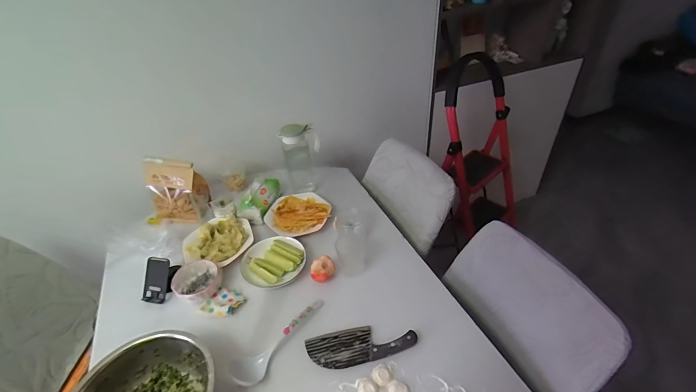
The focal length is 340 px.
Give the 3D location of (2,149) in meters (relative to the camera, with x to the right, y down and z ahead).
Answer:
(-1.482, -0.201, 1.457)

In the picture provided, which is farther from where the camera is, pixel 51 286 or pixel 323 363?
pixel 51 286

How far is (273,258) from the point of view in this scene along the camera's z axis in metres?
0.97

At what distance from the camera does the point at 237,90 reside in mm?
1644

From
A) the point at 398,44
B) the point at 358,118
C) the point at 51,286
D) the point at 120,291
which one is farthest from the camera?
the point at 358,118

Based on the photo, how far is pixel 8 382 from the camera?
0.95 metres

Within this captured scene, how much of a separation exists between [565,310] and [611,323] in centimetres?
7.6

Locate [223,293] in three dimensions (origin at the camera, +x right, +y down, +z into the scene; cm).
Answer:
(-33.4, 26.2, 91.2)

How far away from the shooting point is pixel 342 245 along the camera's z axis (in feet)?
3.04

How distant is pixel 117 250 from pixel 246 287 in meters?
0.46

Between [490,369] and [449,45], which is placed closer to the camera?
[490,369]

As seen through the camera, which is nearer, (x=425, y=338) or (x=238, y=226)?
(x=425, y=338)

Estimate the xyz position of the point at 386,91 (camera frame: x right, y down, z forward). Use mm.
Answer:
(178, -485, 1584)

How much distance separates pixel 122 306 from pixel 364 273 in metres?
0.67

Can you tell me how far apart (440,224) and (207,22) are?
1.32m

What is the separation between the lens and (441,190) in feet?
3.34

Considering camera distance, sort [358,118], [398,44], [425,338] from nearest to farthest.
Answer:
[425,338] < [398,44] < [358,118]

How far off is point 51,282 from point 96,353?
0.46m

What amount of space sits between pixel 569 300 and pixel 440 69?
4.933 ft

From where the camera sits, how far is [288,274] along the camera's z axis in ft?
3.08

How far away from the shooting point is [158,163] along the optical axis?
109.4 cm

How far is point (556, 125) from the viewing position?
2.08 metres

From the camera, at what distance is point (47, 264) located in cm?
110.9
